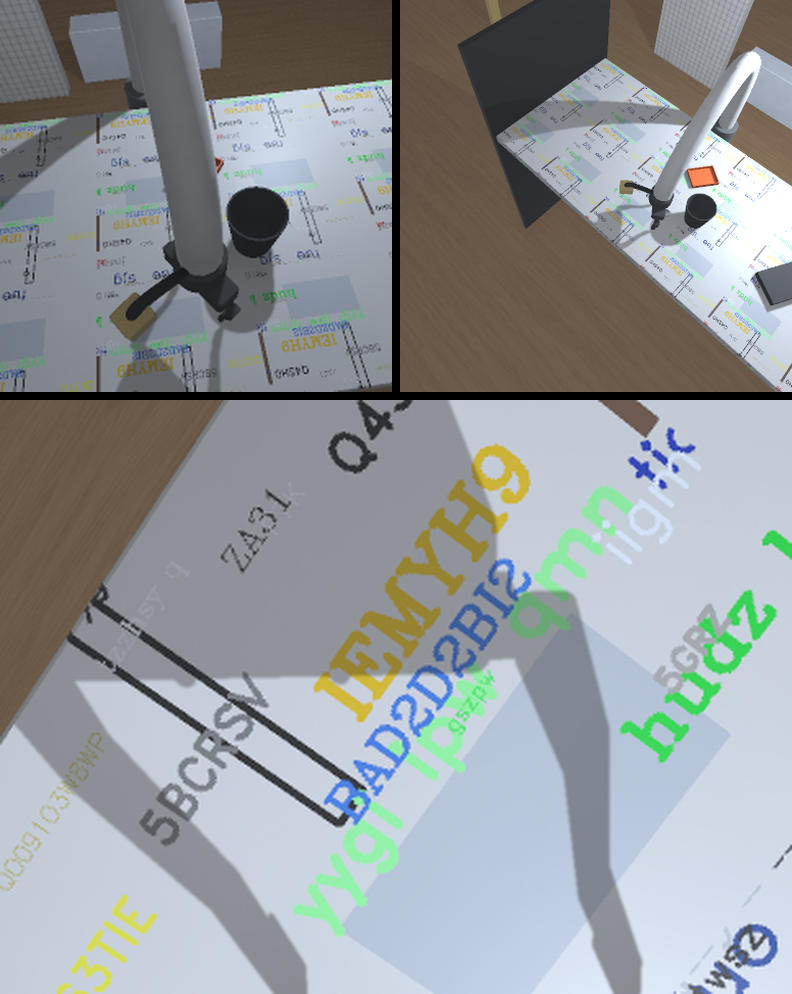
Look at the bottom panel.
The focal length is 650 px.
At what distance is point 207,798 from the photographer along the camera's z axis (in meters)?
0.176

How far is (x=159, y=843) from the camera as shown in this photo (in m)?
0.177

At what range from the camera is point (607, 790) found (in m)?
0.168

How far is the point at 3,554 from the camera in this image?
1005mm

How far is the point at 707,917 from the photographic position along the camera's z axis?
16.7 centimetres

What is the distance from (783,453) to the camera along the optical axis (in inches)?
6.36

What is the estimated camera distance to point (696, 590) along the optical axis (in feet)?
0.539
